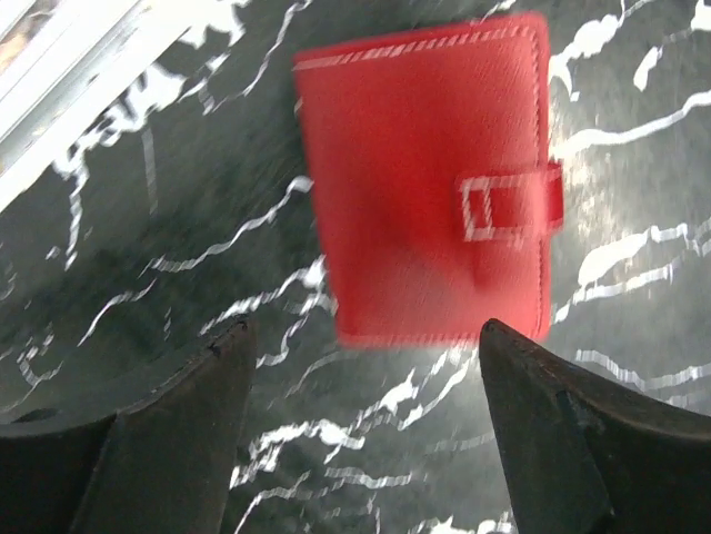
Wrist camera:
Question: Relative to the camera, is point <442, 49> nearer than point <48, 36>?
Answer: Yes.

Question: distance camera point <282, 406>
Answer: Approx. 21.9 centimeters.

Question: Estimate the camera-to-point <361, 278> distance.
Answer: Approx. 16.9 centimeters.

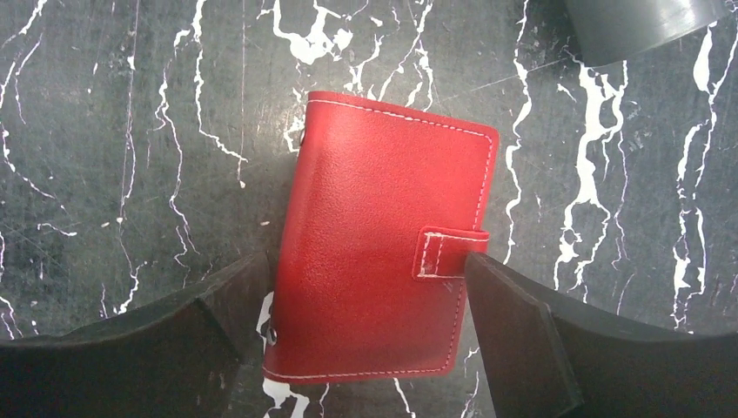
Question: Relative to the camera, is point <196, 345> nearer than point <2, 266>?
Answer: Yes.

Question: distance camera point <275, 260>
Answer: Approx. 15.4 centimeters.

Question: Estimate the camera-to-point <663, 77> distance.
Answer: Approx. 17.3 centimeters.

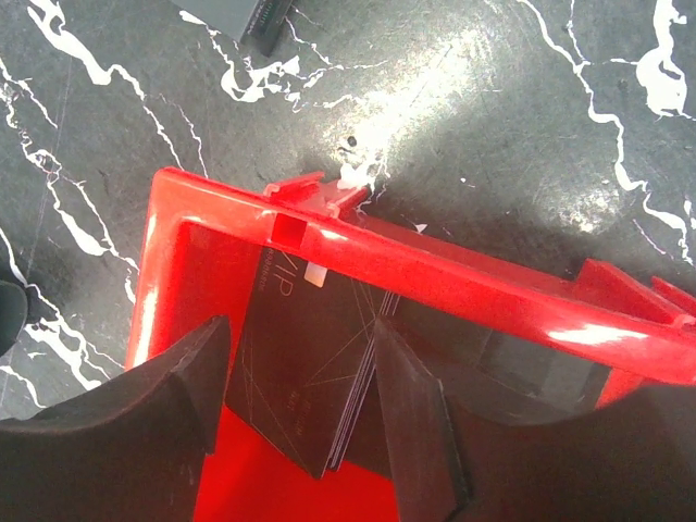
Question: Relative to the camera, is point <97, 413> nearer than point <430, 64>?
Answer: Yes.

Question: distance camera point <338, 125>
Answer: Approx. 17.2 centimeters.

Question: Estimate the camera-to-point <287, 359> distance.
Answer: Approx. 16.7 centimeters.

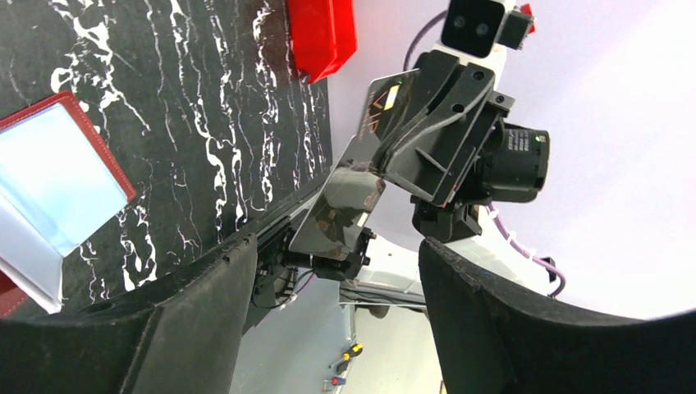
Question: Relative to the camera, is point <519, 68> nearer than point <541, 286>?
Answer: No.

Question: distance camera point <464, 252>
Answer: Approx. 41.3 centimeters.

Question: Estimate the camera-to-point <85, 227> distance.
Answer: Approx. 28.2 centimeters.

